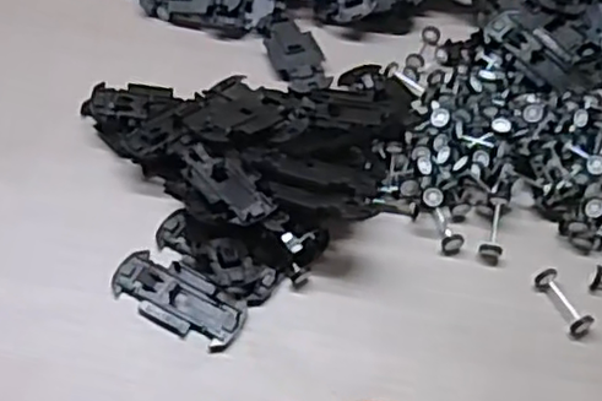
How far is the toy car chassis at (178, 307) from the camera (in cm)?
36.7
